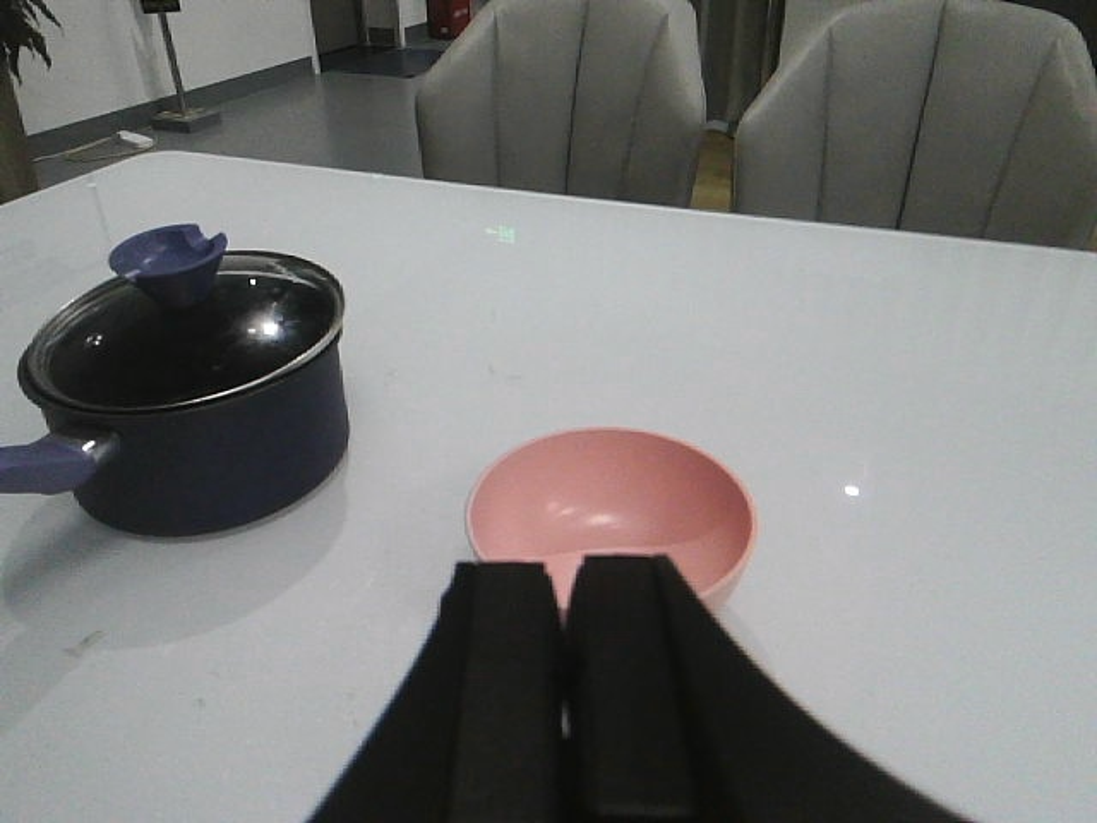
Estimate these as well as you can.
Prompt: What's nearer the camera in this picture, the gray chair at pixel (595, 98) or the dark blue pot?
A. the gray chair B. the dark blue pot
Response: B.

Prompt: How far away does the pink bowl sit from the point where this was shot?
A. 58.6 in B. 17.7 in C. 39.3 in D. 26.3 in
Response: B.

